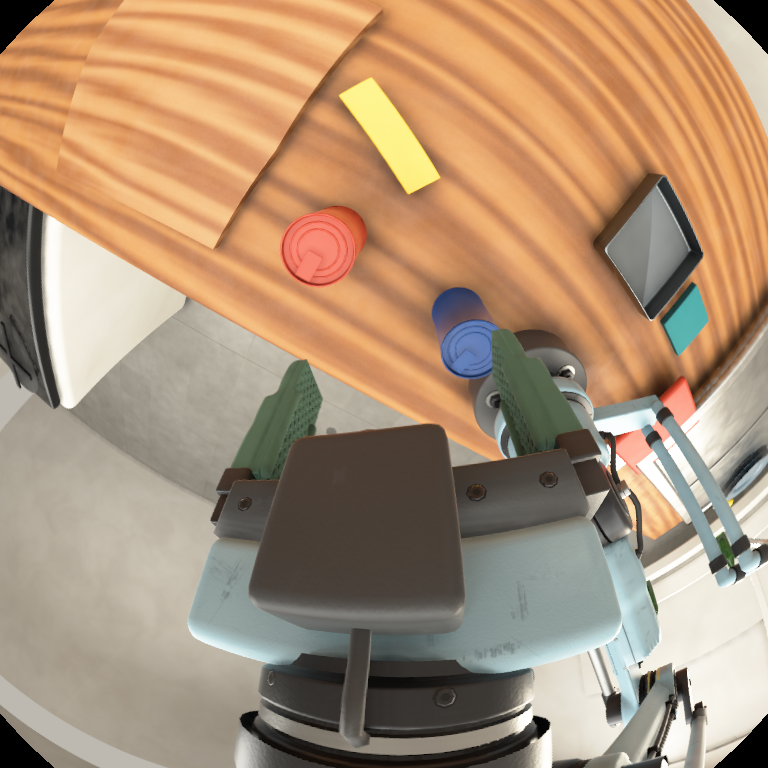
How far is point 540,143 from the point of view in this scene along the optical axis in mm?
213

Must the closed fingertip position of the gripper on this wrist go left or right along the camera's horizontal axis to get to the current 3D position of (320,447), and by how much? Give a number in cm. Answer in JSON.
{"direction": "left", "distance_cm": 2.1}

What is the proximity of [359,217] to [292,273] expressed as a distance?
0.100 meters

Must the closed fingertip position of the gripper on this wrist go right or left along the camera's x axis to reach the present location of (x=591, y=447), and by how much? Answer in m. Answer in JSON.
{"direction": "right", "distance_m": 0.052}

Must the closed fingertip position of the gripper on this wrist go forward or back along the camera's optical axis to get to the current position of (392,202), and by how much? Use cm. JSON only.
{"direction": "forward", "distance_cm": 11.0}

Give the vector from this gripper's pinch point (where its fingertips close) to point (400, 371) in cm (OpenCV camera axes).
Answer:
(1.2, -0.7, 23.3)

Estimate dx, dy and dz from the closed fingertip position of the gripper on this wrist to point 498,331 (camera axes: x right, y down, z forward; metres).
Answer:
(0.047, -0.016, -0.018)

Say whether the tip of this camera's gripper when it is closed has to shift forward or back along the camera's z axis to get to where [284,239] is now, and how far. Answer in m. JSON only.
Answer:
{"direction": "forward", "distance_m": 0.056}

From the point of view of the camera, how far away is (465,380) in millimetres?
395

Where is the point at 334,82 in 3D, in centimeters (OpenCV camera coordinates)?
(-4.8, -29.2, 18.9)

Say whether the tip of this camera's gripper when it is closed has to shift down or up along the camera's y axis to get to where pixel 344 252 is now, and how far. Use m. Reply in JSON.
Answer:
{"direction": "up", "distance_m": 0.094}

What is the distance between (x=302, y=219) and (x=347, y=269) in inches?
2.15

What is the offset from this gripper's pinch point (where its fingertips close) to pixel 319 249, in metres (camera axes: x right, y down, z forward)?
(-0.060, -0.097, 0.063)

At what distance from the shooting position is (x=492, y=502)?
0.202 ft

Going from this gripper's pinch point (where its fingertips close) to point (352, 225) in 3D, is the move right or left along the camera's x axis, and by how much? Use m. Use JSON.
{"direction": "left", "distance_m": 0.035}

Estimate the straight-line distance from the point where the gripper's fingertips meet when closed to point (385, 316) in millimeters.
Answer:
200

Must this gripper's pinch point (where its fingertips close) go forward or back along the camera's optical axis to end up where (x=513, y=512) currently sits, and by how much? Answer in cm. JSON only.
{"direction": "back", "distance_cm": 10.0}

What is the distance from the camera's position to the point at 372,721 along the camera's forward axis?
25 mm

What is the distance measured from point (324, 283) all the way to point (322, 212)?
0.193 feet

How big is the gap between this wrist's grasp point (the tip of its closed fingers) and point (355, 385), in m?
0.254
